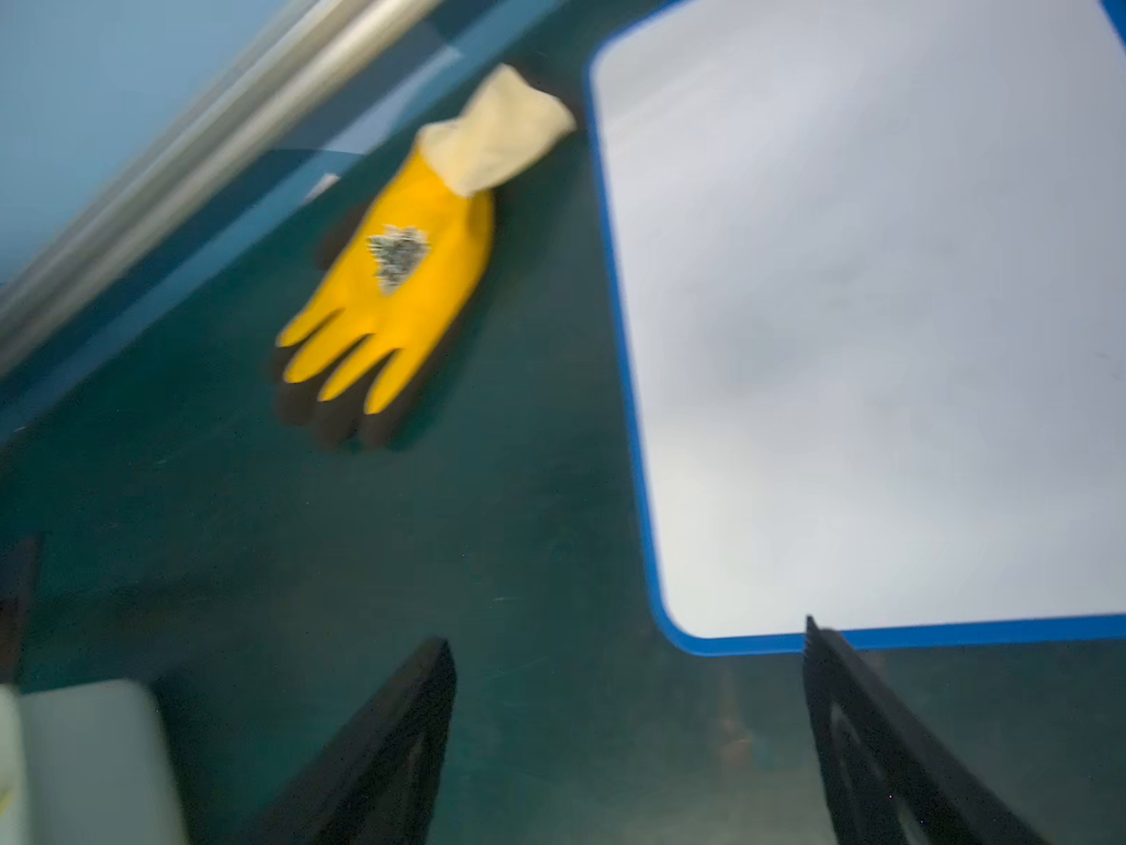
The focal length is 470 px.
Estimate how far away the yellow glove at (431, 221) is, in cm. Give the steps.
Actual size ≈ 23.1 cm
Edge pixels: (313, 423), (518, 74)
Apparent size = sqrt((518 - 313)^2 + (423 - 74)^2) = 405 px
Depth = focal length * actual size / apparent size = 470 * 23.1 / 405 = 26.8 cm
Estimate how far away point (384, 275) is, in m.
0.28
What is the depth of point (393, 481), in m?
0.29
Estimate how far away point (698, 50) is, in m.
0.26
